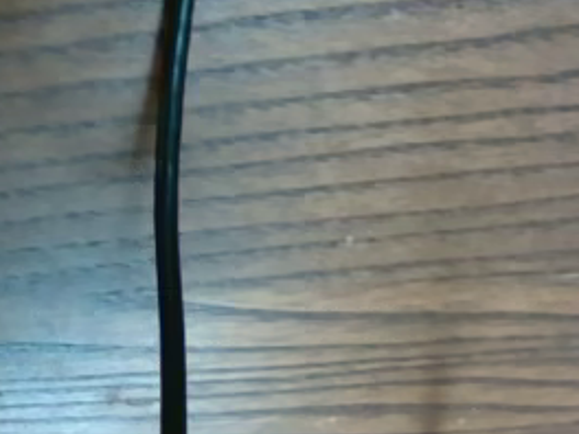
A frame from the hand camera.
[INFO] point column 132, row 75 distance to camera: 5.6 in
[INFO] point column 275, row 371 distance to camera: 7.3 in
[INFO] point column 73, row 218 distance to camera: 6.0 in
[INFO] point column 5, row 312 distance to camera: 6.1 in
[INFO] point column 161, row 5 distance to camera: 5.5 in
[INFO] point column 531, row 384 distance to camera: 8.5 in
